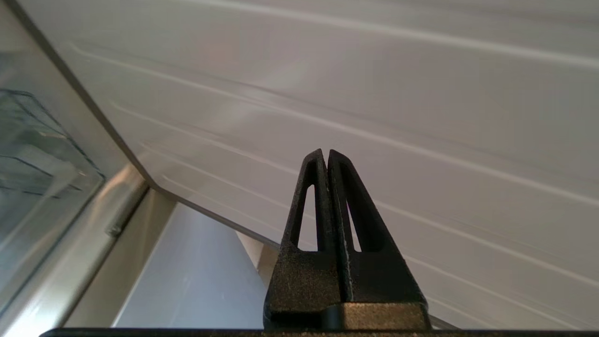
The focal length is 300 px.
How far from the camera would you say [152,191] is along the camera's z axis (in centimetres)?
45.6

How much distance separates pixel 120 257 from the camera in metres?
0.390

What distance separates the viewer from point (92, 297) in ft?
1.171
